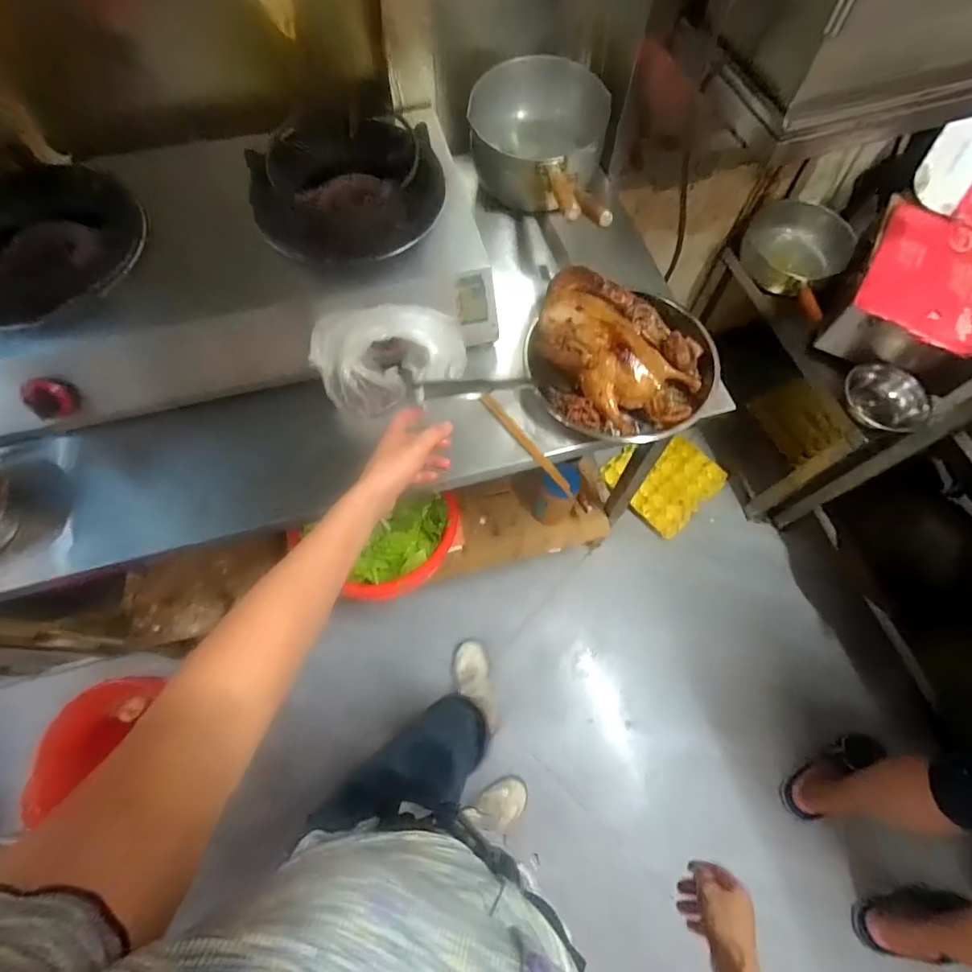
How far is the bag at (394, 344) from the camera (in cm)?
69.3
